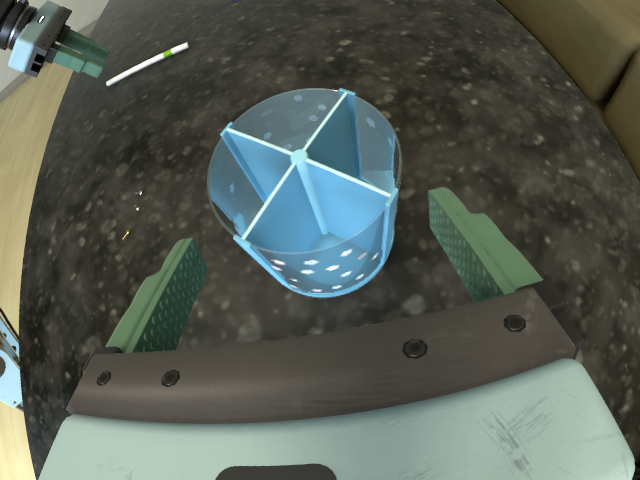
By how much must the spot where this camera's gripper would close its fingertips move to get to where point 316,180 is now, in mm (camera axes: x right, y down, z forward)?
(2, -28, 25)

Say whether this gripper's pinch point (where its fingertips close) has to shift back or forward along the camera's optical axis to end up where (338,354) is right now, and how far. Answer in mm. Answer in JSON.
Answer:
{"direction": "back", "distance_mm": 92}

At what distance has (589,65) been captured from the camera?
473 millimetres

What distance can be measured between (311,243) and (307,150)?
0.086 metres

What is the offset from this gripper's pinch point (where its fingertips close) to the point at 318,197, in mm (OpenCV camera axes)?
(3, -22, 46)

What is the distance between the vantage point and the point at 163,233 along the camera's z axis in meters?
0.277

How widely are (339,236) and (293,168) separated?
93mm

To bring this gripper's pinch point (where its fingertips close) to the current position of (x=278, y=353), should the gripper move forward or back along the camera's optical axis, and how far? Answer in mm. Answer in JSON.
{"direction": "back", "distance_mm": 89}

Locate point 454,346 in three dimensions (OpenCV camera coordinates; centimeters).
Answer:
(2.5, 2.0, 5.5)

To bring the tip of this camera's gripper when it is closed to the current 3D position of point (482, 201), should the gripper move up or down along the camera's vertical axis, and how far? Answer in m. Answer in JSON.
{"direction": "up", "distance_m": 0.027}

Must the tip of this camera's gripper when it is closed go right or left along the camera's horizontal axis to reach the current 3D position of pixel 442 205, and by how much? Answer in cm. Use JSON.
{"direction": "right", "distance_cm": 5.4}

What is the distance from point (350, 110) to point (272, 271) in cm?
10.6

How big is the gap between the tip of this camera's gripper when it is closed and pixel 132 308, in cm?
8.4

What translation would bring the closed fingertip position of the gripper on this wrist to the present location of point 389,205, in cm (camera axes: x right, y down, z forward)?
(3.6, -1.2, -0.5)

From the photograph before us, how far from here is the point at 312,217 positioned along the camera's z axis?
8.54 inches

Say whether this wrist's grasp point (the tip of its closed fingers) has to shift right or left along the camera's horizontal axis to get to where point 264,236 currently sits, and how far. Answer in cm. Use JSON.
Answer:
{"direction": "left", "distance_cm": 2.4}

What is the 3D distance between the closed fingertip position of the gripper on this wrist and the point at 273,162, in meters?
0.058

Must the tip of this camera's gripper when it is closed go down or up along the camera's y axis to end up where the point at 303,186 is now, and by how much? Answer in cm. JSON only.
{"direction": "up", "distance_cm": 2.6}

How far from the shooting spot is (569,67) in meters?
0.538

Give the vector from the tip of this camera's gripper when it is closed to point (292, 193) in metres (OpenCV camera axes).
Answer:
(-0.010, -0.021, 0.022)
